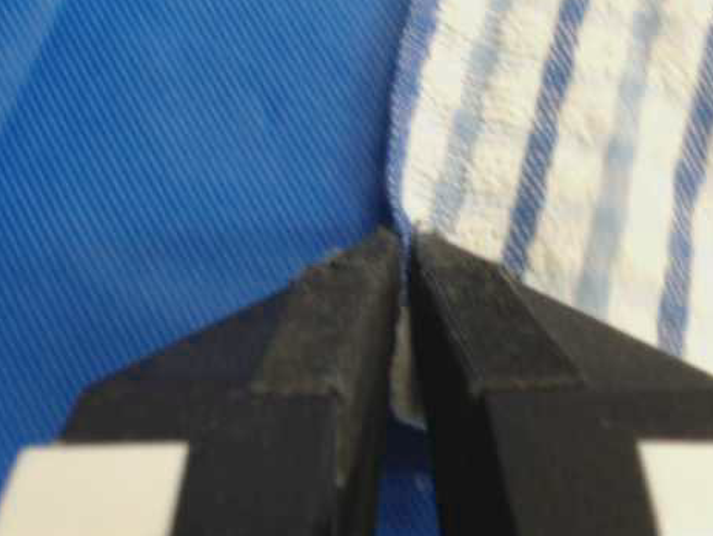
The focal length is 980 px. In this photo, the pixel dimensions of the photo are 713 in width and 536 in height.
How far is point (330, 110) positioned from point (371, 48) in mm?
16

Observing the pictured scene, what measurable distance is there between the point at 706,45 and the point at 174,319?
4.19 inches

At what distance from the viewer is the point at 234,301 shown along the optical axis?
0.541ft

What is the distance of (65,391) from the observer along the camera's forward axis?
0.522 ft

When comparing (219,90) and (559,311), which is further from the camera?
(219,90)

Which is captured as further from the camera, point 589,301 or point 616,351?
point 589,301

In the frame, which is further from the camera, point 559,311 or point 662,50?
point 662,50

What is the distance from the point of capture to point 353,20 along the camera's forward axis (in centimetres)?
16.5

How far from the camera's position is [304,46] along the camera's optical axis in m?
0.164

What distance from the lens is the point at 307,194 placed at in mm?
159

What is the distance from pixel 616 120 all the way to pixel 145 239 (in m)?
0.084

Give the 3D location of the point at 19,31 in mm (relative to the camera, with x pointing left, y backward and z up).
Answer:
(56, -163, 40)

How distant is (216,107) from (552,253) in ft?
0.204

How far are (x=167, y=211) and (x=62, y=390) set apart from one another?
3.3 cm

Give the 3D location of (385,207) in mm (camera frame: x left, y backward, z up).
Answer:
(-5, -172, 11)

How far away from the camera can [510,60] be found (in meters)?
0.173

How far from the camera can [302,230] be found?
0.521 feet

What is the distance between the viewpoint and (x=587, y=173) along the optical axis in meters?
0.171

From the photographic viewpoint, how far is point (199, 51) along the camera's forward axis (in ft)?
0.535

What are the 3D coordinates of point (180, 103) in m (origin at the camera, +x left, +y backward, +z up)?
(0.029, -0.161, 0.027)

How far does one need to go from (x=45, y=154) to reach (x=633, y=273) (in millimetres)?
101
